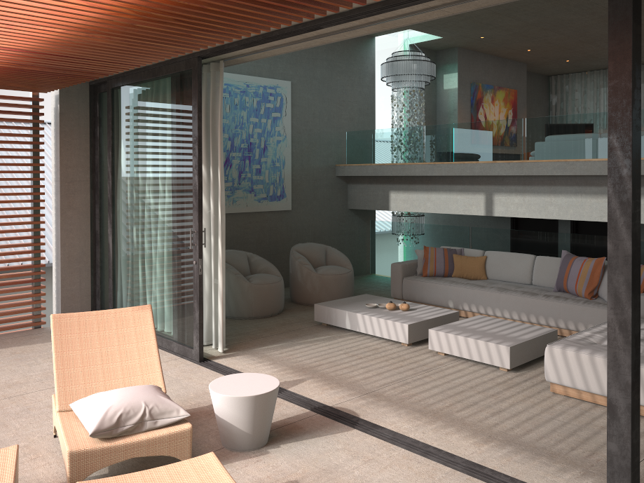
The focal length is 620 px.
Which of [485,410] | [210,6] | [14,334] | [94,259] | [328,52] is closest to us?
[210,6]

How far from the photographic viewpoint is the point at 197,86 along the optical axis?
5.77m

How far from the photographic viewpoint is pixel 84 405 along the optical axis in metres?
4.00

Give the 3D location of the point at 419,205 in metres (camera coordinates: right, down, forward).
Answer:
(1.52, -0.57, 9.64)

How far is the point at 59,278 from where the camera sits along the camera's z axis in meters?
7.59

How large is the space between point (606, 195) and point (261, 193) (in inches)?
190

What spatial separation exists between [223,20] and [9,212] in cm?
904

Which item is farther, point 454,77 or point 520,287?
point 454,77

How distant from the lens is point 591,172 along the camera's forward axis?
7.32m

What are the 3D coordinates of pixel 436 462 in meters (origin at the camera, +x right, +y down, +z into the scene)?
(0.72, 1.37, 4.01)

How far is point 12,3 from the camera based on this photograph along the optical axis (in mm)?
3430

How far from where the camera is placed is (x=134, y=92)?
22.2 feet

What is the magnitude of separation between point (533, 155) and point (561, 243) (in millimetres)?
1341

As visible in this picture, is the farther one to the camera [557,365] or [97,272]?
[97,272]

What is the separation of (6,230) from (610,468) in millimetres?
6522

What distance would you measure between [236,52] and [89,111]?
2.78 metres

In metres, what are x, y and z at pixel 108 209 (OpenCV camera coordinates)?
(-2.52, -0.38, 7.36)

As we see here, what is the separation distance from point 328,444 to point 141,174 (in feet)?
12.4

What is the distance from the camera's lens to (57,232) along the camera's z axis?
7.58 metres

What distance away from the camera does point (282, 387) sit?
5.34 m

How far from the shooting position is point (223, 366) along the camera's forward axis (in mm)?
5897

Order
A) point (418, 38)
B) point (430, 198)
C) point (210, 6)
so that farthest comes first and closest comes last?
point (418, 38), point (430, 198), point (210, 6)

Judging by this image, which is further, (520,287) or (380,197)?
(380,197)
